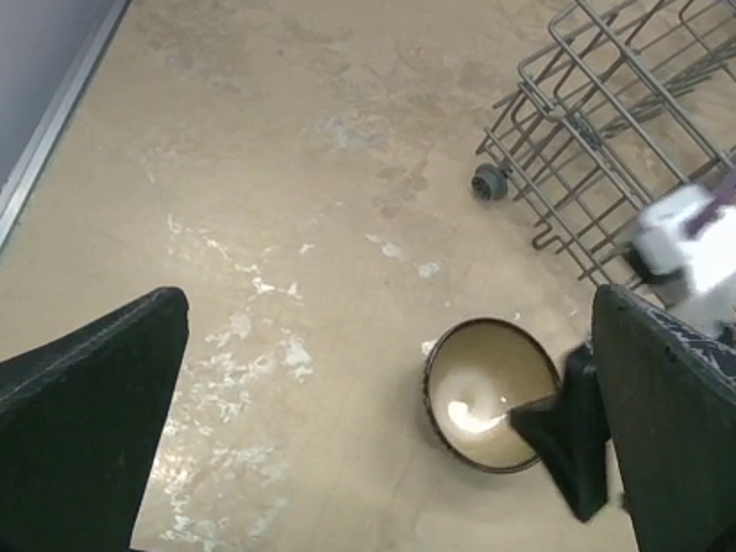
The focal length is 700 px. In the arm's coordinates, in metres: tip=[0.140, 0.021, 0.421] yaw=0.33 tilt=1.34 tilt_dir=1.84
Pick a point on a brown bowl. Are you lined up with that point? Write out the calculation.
Brown bowl: at (486, 368)
Going straight down, the gripper lands at: (266, 484)
Gap right in the image ≈ 0.165 m
Gap up in the image ≈ 0.088 m
Image right, in the arm's axes = (cos(yaw), sin(yaw)) = (cos(0.33), sin(0.33)) = (0.946, 0.324)
Image up, in the arm's axes = (-sin(yaw), cos(yaw)) = (-0.324, 0.946)
Move = gap right × image right + gap up × image up = 0.165 × (0.946, 0.324) + 0.088 × (-0.324, 0.946) = (0.128, 0.137) m
New position = tip + move = (0.140, 0.021) + (0.128, 0.137) = (0.268, 0.158) m
Distance to move = √(0.128² + 0.137²) = 0.187 m
Lined up (within 0.02 m)? 0.187 ≥ 0.02, so no
